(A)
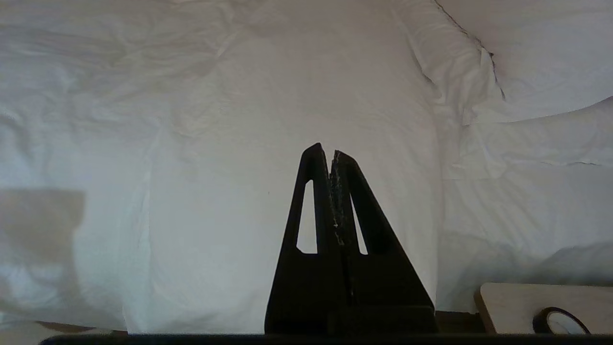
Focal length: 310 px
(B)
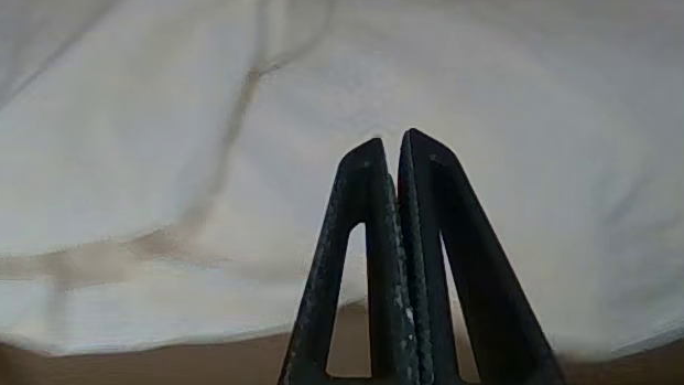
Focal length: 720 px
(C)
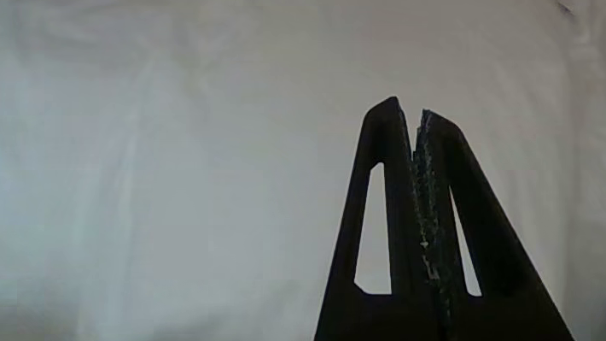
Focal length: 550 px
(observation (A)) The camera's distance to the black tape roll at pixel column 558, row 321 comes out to thirty-nine centimetres.
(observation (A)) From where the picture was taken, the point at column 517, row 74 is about forty-seven centimetres away.
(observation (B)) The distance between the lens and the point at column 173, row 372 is eighty-eight centimetres.
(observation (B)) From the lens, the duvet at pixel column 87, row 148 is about fifty centimetres away.
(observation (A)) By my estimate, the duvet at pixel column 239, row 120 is forty centimetres from the camera.
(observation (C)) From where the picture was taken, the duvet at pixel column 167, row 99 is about forty-six centimetres away.
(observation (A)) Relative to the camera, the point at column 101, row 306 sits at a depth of forty-one centimetres.
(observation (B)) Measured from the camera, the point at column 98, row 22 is forty-nine centimetres away.
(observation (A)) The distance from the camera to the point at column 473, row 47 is fifty-eight centimetres.
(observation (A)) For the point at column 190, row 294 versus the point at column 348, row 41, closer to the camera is the point at column 190, row 294.
